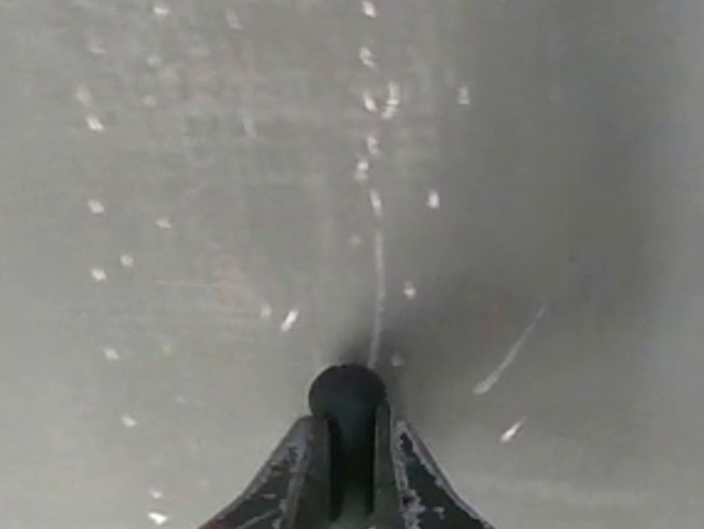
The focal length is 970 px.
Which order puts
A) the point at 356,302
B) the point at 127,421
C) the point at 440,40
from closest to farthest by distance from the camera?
the point at 440,40
the point at 356,302
the point at 127,421

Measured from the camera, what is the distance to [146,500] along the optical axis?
0.186 meters

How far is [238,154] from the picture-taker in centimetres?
14.8

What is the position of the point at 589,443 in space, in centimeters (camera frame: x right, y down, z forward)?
(3.7, 2.8, 14.8)

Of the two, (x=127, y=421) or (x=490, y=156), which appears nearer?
(x=490, y=156)

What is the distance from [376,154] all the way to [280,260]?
25mm

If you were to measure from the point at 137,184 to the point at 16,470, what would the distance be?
0.075 metres

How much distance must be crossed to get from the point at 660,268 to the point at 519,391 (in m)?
0.030

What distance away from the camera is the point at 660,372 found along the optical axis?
139 millimetres

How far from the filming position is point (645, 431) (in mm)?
144

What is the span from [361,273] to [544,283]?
1.11 inches

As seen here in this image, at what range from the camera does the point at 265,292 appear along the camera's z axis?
0.157m

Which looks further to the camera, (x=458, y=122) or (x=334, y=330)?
(x=334, y=330)

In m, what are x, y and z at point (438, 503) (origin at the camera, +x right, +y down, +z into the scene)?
(0.009, 0.026, 0.105)

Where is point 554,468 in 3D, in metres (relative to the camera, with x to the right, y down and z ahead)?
(0.032, 0.033, 0.152)

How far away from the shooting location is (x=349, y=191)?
0.145 m

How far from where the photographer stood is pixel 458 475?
0.523 ft

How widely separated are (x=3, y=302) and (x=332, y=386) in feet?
0.216

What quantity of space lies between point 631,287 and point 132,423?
9.5 centimetres

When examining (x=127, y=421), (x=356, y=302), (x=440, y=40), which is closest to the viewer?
(x=440, y=40)

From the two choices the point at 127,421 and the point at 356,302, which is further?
the point at 127,421

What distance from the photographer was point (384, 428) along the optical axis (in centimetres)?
14.0

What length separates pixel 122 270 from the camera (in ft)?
0.542
